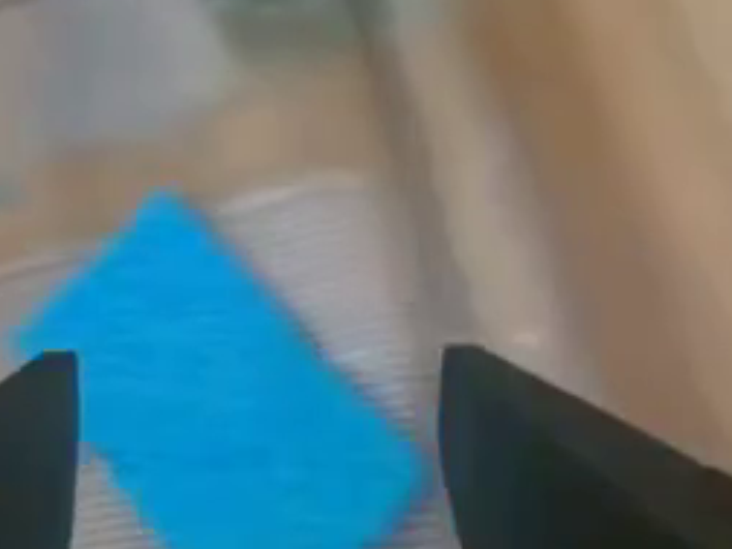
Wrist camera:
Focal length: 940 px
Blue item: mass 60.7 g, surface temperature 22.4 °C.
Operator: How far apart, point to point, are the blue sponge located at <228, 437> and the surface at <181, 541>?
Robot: 27 mm.
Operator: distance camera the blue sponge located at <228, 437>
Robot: 230 mm.
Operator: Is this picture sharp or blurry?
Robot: Blurry
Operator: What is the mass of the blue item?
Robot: 60.7 g
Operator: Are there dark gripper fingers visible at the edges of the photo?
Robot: Yes, dark gripper fingers show at the lower left and lower right.
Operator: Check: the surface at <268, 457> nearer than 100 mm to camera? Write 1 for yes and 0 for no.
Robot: 0
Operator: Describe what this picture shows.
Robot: A bright blue, roughly rectangular piece that looks like a sponge or cloth lies on a pale ridged surface between two dark gripper fingers, with blurry brown and beige areas behind it.
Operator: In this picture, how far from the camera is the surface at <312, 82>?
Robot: 269 mm.
